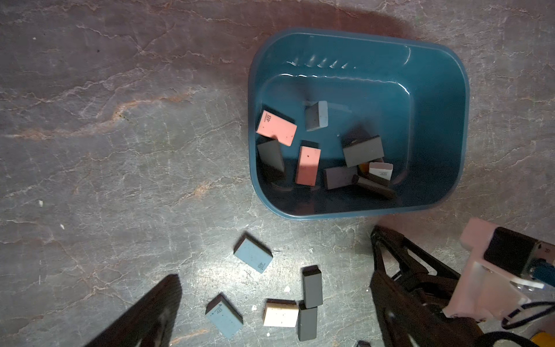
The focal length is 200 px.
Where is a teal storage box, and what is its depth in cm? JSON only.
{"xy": [392, 86], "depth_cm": 26.1}
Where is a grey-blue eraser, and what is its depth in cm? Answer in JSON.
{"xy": [316, 112], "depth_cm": 20.6}
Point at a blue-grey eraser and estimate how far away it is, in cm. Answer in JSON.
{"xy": [251, 252], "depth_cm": 24.0}
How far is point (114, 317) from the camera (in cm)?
22.4
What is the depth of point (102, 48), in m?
0.198
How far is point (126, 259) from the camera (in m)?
0.221
